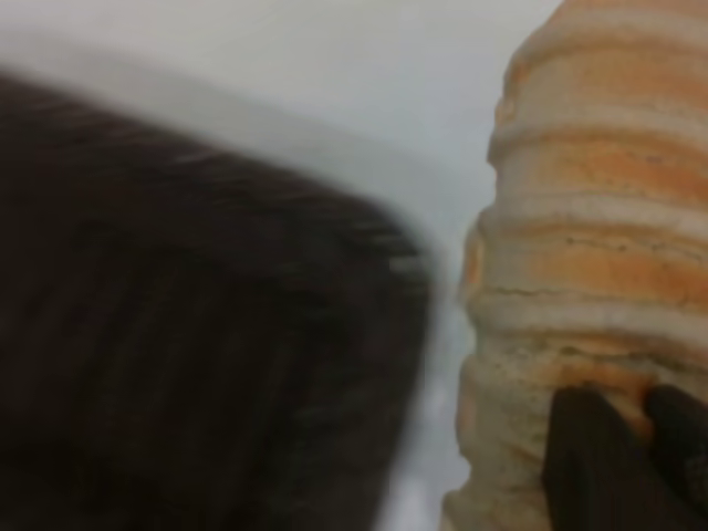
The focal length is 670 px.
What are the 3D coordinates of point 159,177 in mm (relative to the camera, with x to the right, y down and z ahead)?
(-99, -49, 356)

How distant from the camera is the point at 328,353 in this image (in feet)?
1.080

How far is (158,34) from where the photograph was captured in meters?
0.390

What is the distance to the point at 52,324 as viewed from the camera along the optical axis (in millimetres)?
335

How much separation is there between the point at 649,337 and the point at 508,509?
4.0 centimetres

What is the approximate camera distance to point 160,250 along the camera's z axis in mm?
342

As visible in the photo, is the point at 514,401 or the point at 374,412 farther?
the point at 374,412

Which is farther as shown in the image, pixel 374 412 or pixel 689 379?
pixel 374 412

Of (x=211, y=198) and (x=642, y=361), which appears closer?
(x=642, y=361)

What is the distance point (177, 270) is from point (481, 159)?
169 mm

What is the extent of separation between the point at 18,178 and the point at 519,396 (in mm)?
318

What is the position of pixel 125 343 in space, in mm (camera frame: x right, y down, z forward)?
(-109, 36, 331)

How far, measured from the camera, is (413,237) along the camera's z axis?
1.142 feet

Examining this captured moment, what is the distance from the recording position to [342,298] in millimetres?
336

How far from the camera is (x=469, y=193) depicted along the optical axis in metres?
0.354

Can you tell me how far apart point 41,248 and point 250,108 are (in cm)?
13.2

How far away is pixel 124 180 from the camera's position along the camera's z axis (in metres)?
0.356

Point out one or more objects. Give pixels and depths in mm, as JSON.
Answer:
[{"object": "blurred dark basket", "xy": [188, 331], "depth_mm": 333}]
